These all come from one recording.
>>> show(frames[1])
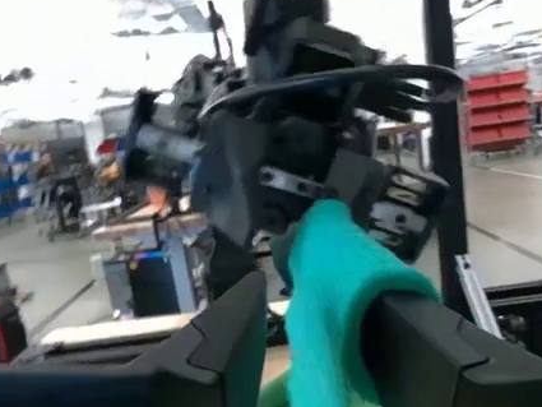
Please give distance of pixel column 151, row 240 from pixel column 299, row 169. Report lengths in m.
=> They're about 2.180 meters apart.
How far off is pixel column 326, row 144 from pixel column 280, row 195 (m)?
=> That's roughly 0.040 meters.
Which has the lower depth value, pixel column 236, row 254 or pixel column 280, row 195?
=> Should be pixel column 280, row 195.
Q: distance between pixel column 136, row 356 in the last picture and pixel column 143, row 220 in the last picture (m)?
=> approx 1.607 meters
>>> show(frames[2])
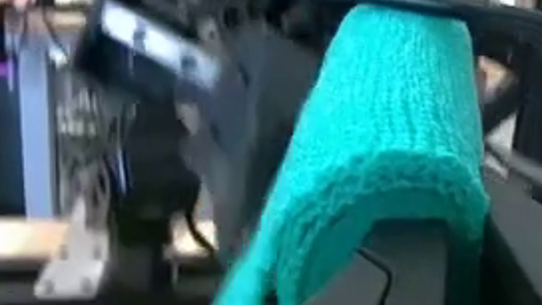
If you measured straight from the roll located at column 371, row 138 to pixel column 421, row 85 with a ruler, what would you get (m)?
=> Around 0.024 meters, point to point.
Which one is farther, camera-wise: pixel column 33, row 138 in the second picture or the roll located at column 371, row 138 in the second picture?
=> Pixel column 33, row 138 in the second picture is deeper.
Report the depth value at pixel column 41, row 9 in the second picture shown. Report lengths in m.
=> The depth is 2.008 meters.
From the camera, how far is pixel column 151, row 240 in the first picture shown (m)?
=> The camera is 2.291 meters from pixel column 151, row 240 in the first picture shown.
